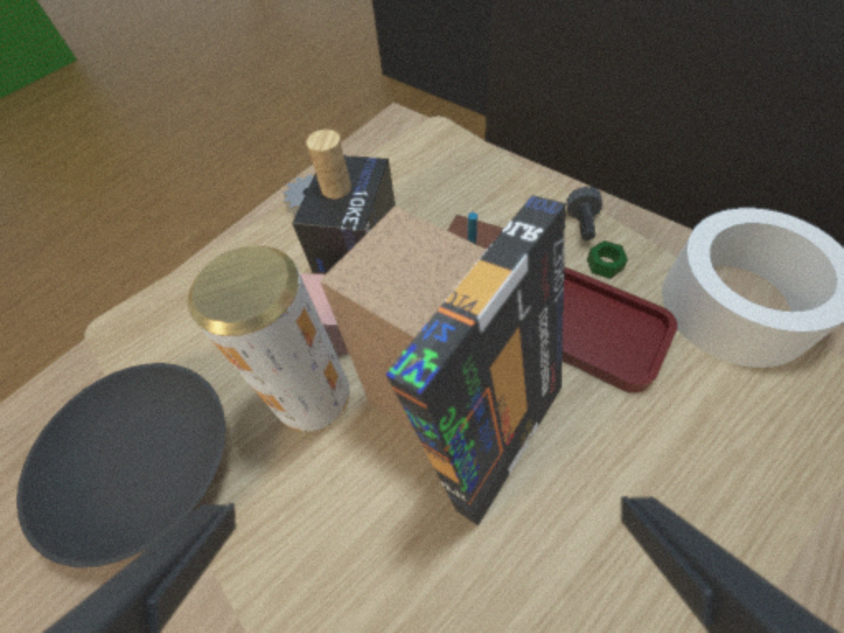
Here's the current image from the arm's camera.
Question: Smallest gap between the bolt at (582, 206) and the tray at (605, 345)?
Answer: approximately 3 centimetres

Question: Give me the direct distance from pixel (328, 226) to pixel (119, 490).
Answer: approximately 22 centimetres

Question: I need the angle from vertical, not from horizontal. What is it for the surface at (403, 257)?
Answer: approximately 90°

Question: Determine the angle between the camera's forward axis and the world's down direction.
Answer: approximately 33°

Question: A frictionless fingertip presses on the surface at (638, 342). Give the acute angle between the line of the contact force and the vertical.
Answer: approximately 0°

